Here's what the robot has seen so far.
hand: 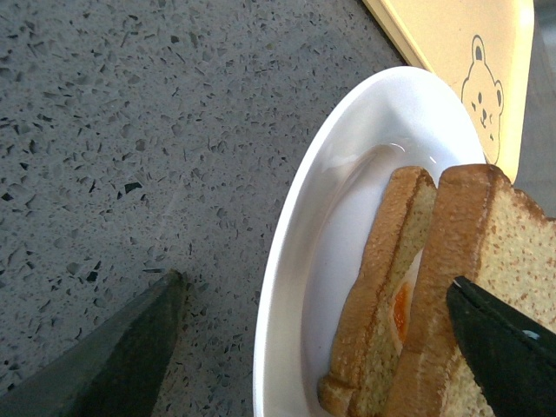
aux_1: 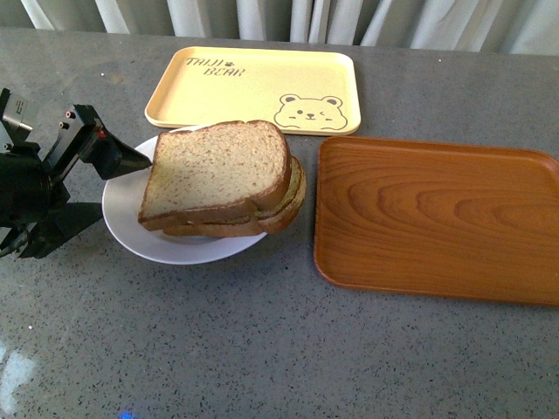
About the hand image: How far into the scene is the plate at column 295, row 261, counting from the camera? 9.7 centimeters
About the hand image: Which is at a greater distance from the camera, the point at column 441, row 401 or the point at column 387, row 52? The point at column 387, row 52
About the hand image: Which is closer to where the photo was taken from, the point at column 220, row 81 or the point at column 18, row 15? The point at column 18, row 15
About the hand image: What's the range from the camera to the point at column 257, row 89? 12.0 centimeters
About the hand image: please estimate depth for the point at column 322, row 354 14.5 centimeters
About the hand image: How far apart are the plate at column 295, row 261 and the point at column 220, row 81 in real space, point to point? 6.1 centimeters
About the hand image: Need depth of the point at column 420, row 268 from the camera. 11.9 centimeters
